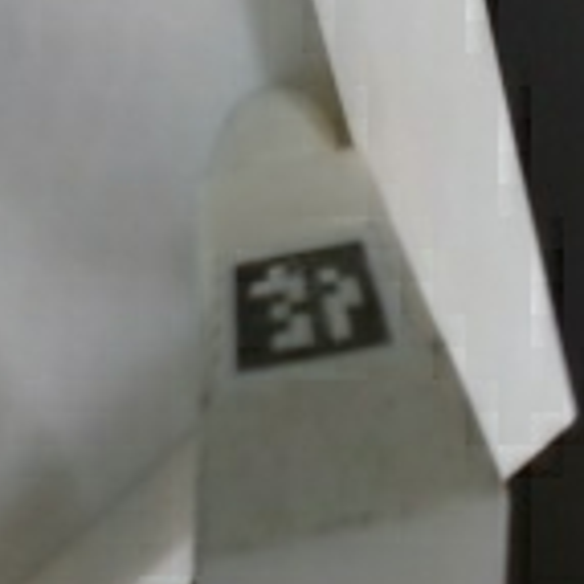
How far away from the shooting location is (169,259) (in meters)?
0.16

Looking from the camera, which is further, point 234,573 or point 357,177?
point 357,177

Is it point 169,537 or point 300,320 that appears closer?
point 300,320

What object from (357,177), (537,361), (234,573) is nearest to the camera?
(234,573)

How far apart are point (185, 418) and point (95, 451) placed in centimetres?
2.4

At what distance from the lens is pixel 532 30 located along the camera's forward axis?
0.478ft

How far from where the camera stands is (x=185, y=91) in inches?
5.77

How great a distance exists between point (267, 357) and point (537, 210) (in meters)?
0.10

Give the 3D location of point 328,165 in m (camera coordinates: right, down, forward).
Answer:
(0.006, -0.012, 0.110)

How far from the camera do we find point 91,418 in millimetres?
166

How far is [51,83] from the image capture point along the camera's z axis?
14.6 centimetres

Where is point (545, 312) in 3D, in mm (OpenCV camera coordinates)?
(52, 2, 130)

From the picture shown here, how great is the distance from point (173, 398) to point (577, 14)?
4.29 inches

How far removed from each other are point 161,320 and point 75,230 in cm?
2.3

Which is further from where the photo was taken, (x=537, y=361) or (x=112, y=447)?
(x=112, y=447)

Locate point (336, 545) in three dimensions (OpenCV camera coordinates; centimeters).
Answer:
(0.4, 1.4, 6.2)

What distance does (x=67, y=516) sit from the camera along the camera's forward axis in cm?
17.2

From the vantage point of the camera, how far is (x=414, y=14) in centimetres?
11.5

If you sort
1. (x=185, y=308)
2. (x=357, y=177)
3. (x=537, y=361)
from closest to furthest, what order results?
(x=357, y=177) < (x=537, y=361) < (x=185, y=308)

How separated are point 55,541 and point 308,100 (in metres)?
0.10

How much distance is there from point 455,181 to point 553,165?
4.4 centimetres

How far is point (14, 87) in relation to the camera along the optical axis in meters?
0.15

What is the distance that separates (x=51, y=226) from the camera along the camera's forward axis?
6.05 inches
